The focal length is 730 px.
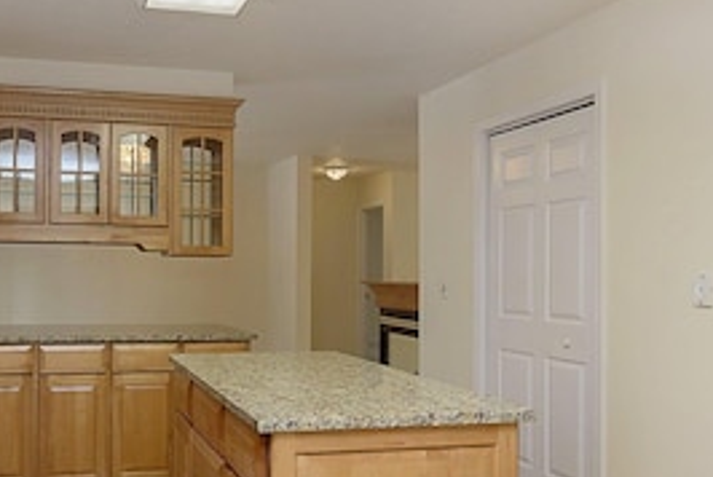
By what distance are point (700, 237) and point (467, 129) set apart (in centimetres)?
167

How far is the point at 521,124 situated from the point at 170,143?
188 centimetres

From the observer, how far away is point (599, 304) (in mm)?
3566

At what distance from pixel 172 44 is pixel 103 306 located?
134 inches

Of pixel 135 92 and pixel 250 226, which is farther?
pixel 250 226

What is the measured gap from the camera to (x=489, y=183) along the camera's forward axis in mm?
4371

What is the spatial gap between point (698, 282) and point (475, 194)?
147 cm

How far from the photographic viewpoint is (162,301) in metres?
6.80

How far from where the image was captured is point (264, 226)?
26.1 ft

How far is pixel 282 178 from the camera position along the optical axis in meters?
7.65

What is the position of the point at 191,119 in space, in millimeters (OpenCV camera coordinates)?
(-954, -682, 4071)

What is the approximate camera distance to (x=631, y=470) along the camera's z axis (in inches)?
132

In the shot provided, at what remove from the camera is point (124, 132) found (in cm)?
391

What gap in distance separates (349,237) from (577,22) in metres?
6.11

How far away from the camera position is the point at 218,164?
4.22m

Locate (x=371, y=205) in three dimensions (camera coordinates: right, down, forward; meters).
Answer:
(0.10, -0.42, 9.54)

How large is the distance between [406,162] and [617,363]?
4.64 meters

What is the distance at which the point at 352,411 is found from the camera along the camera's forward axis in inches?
67.6

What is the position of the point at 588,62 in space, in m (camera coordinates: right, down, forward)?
(1.00, -0.79, 3.65)

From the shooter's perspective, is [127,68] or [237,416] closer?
[237,416]

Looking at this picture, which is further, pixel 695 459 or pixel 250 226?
pixel 250 226

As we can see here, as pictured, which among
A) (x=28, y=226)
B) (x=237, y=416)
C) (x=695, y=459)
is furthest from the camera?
(x=28, y=226)

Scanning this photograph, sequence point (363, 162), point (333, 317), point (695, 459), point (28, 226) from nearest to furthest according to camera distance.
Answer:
point (695, 459), point (28, 226), point (363, 162), point (333, 317)
